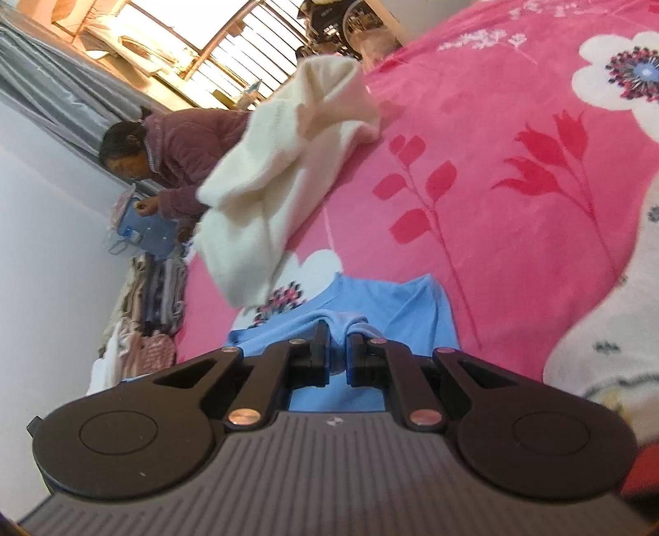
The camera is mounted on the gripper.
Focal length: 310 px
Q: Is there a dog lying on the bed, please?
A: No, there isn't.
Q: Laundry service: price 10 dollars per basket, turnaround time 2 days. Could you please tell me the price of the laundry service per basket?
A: The laundry service costs 10 dollars per basket.
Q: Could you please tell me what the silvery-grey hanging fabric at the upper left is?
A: A curtain
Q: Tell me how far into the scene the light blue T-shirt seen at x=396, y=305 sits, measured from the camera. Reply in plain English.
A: From the viewpoint of this photo, the light blue T-shirt seen at x=396, y=305 is 0.267 meters away.
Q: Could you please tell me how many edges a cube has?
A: Twelve edges
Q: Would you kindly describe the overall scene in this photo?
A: The photo shows a tilted view of a bedroom, with a pink floral cover spread over a bed and some clothing or fabric lying on it. A person in a dark reddish top is leaning down beside the bed, near a stack of folded clothes. A dark gripper reaches in from the bottom of the view, and a railing is visible in the bright background.
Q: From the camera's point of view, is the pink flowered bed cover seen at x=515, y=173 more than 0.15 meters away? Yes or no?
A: Yes.
